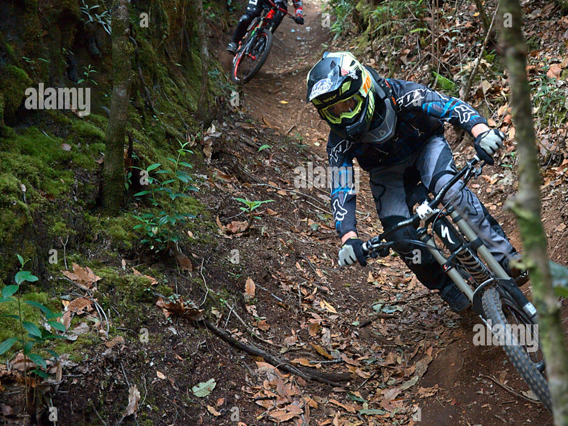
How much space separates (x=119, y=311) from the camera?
3.68 m

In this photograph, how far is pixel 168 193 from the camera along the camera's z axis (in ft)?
16.1

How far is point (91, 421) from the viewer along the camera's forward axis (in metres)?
2.98

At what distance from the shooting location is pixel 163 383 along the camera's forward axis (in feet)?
11.4

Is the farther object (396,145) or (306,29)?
(306,29)

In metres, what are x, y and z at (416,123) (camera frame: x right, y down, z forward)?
(1.17, -0.78, 4.54)

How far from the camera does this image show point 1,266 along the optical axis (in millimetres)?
3429

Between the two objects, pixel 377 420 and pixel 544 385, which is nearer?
pixel 544 385

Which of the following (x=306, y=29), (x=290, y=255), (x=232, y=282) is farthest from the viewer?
(x=306, y=29)

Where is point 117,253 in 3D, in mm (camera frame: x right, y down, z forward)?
(-1270, 310, 4149)

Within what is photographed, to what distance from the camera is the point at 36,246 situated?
3680 mm

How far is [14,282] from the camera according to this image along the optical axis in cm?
341

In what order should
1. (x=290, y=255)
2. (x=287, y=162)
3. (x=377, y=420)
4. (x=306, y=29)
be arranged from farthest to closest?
(x=306, y=29), (x=287, y=162), (x=290, y=255), (x=377, y=420)

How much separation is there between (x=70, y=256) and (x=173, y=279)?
2.56ft

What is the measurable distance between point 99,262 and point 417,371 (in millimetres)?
2775

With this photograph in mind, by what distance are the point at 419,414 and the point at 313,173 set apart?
16.0ft

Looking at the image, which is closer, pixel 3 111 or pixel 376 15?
pixel 3 111

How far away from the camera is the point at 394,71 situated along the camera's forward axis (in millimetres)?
10099

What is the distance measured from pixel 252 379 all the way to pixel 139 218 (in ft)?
5.24

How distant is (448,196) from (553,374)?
2950 millimetres

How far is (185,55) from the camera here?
25.5 feet

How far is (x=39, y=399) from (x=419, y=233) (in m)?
2.54

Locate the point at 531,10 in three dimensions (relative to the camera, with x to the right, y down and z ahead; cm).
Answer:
(392, -322, 801)
